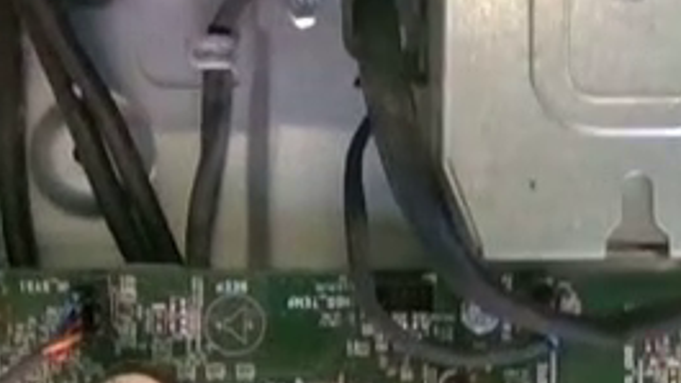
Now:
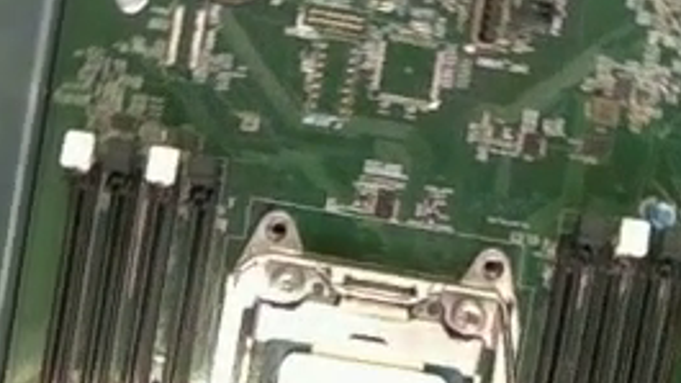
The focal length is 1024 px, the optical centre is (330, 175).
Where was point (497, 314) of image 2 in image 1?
out of view
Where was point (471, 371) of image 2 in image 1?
out of view
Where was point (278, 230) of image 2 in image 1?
out of view
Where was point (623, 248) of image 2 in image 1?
out of view
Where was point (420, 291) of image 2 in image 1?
out of view
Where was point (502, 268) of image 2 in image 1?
out of view
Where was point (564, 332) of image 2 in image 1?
out of view
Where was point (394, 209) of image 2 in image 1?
out of view
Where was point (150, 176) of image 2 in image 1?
out of view
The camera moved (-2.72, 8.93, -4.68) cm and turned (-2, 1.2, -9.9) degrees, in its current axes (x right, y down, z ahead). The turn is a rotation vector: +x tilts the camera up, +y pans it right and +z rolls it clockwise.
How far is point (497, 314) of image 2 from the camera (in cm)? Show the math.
Match in image 1: out of view, so can't triangulate
Estimated depth ≈ 25.9 cm
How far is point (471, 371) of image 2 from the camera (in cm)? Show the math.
Match in image 1: out of view, so can't triangulate
Estimated depth ≈ 25.6 cm
